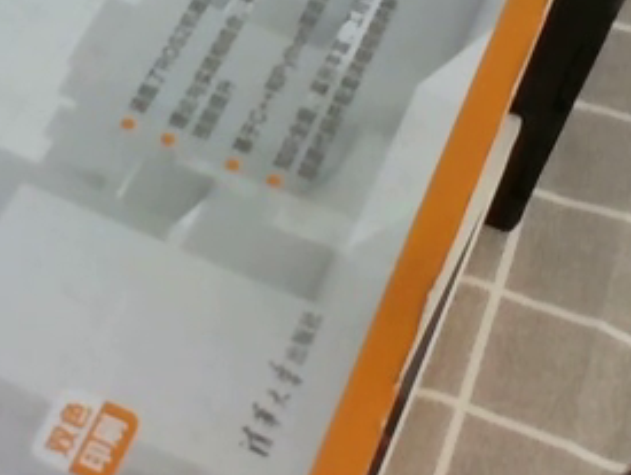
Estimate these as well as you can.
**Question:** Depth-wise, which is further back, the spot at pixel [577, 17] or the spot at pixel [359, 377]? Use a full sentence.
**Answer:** Of the spot at pixel [577, 17] and the spot at pixel [359, 377], the more distant from the viewpoint is the spot at pixel [577, 17].

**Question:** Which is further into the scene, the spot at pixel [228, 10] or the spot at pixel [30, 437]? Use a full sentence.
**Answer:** Of the spot at pixel [228, 10] and the spot at pixel [30, 437], the camera is farther from the spot at pixel [228, 10].

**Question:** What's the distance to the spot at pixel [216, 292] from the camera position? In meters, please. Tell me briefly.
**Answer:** The depth of the spot at pixel [216, 292] is 0.248 m.

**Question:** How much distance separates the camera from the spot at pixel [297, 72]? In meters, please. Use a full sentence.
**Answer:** The range from the camera to the spot at pixel [297, 72] is 0.281 m.

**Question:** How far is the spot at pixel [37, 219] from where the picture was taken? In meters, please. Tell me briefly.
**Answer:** The spot at pixel [37, 219] sits 0.250 m from the camera.

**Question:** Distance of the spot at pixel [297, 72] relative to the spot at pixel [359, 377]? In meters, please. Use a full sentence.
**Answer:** The distance separating the spot at pixel [359, 377] and the spot at pixel [297, 72] is roughly 0.071 m.

